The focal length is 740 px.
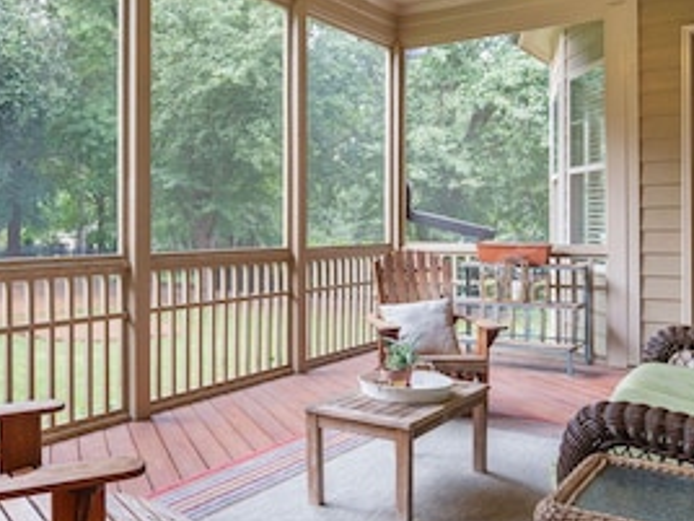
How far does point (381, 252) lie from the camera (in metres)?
6.44

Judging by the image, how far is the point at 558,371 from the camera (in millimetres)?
5727

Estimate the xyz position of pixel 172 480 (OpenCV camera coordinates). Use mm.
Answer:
(-766, 946, 3132)

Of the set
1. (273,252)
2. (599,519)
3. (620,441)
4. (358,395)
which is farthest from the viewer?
(273,252)

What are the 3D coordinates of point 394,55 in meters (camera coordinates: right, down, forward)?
(0.38, -1.80, 6.55)

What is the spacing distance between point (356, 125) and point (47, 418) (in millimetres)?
3538

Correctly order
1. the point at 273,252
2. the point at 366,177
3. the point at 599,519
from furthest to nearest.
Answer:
the point at 366,177, the point at 273,252, the point at 599,519

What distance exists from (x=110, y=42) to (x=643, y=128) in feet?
12.8

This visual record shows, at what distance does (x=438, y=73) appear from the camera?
264 inches

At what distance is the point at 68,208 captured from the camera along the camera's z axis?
3667 mm

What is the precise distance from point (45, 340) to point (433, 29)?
4349 millimetres

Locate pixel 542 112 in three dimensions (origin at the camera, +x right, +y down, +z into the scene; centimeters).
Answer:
(166, -131, 678)

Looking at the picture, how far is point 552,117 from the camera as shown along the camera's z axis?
667 cm

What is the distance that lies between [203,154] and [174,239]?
0.61 metres

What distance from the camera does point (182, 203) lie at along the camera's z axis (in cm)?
440

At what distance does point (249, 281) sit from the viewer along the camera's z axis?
501 cm

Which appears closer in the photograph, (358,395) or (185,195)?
(358,395)

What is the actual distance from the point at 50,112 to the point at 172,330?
1.51m

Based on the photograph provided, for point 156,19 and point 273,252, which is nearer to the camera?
point 156,19

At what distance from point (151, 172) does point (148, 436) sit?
4.77ft

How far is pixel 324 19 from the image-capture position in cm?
563

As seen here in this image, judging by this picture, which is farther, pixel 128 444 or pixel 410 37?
pixel 410 37

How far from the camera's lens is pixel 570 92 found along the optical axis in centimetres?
640
